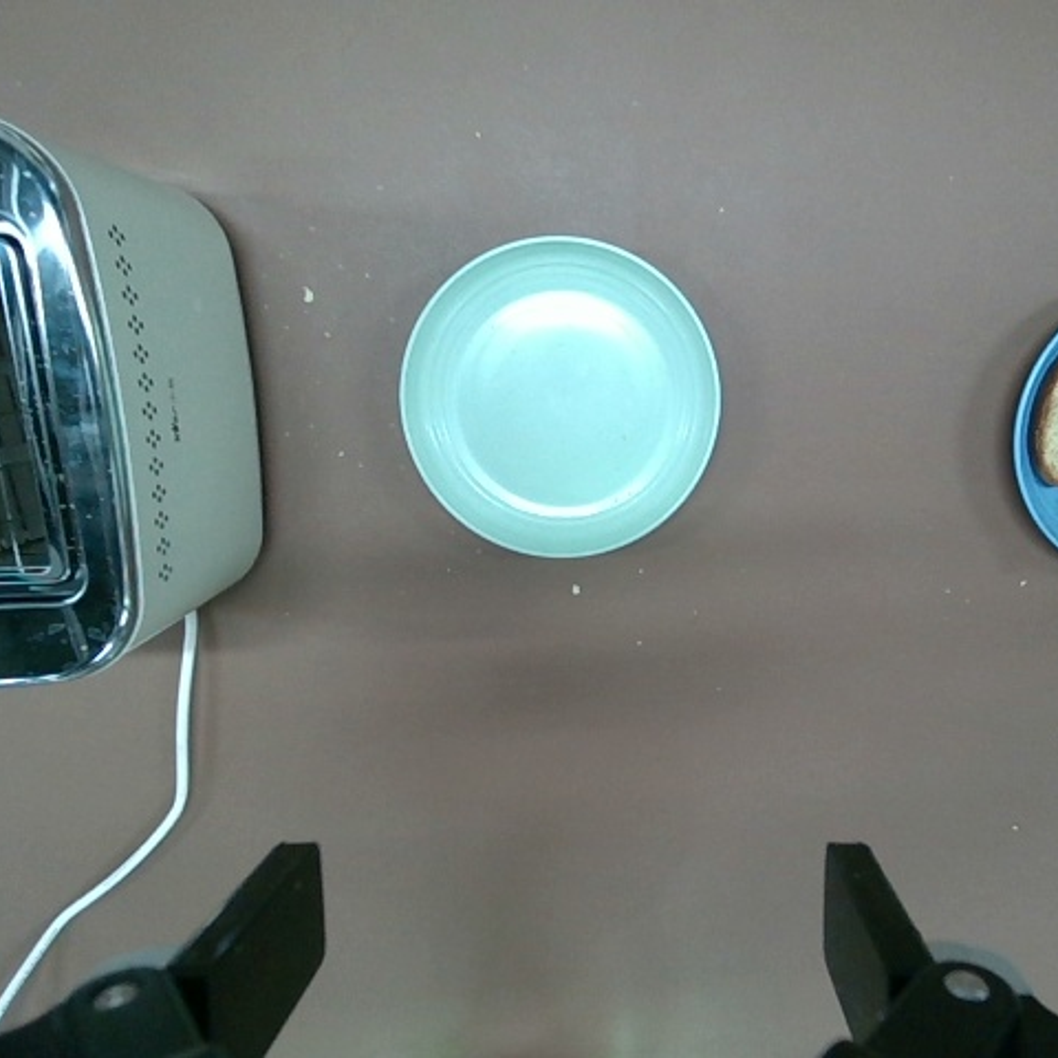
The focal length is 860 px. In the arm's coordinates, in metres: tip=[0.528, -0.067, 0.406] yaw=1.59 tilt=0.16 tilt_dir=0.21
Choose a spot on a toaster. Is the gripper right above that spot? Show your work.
Toaster: pixel (91, 463)
Going straight down, the gripper lands at: (595, 482)
Gap right in the image ≈ -0.217 m
Gap up in the image ≈ 0.046 m
Image right, in the arm's axes = (cos(yaw), sin(yaw)) = (cos(1.59), sin(1.59)) = (-0.019, 1.000)
Image up, in the arm's axes = (-sin(yaw), cos(yaw)) = (-1.000, -0.019)
Move = gap right × image right + gap up × image up = -0.217 × (-0.019, 1.000) + 0.046 × (-1.000, -0.019) = (-0.042, -0.218) m
New position = tip + move = (0.528, -0.067) + (-0.042, -0.218) = (0.486, -0.285) m
Distance to move = √((-0.042)² + (-0.218)²) = 0.222 m
Lined up (within 0.02 m)? 0.222 ≥ 0.02, so no
